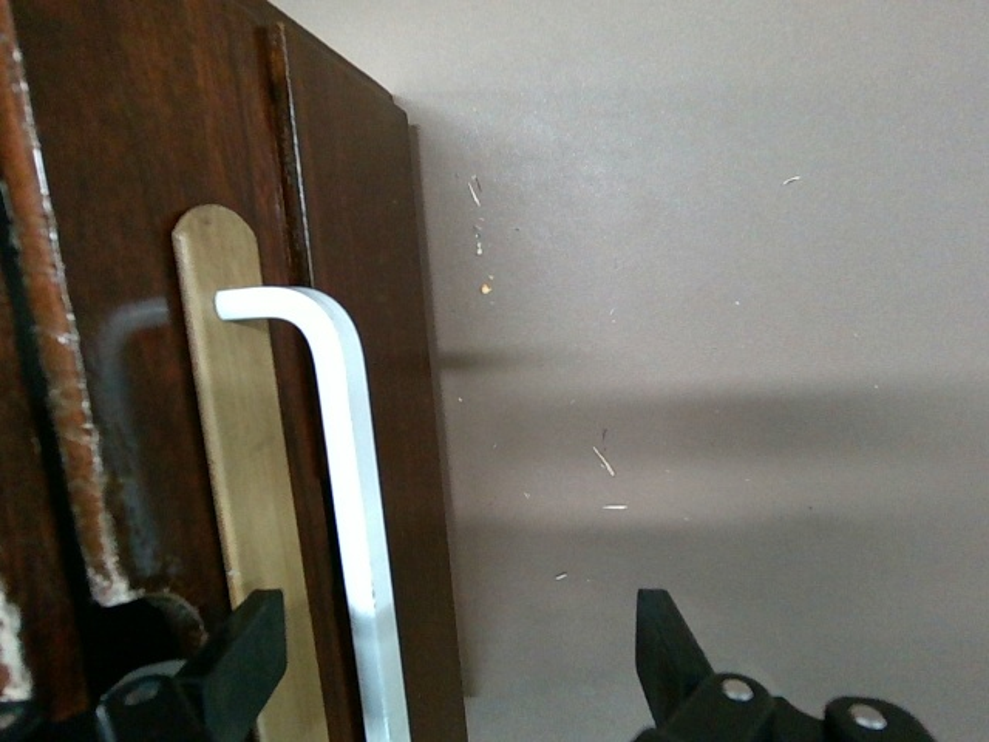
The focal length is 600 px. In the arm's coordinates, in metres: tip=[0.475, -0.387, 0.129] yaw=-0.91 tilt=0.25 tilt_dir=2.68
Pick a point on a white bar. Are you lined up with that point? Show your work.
White bar: pixel (351, 466)
Where the gripper would land: (539, 452)
Gap right in the image ≈ -0.024 m
Gap up in the image ≈ 0.043 m, after correcting for the viewing angle (in raw pixels, the point is below the landing spot)
Image right, in the arm's axes = (cos(yaw), sin(yaw)) = (cos(-0.91), sin(-0.91)) = (0.614, -0.790)
Image up, in the arm's axes = (-sin(yaw), cos(yaw)) = (0.790, 0.614)
Move = gap right * image right + gap up * image up = -0.024 * (0.614, -0.790) + 0.043 * (0.790, 0.614) = (0.019, 0.045) m
Target = tip + move = (0.475, -0.387) + (0.019, 0.045) = (0.494, -0.342) m
Distance to move = sqrt(0.019^2 + 0.045^2) = 0.049 m
Lined up (within 0.02 m)? 0.049 >= 0.02, so no
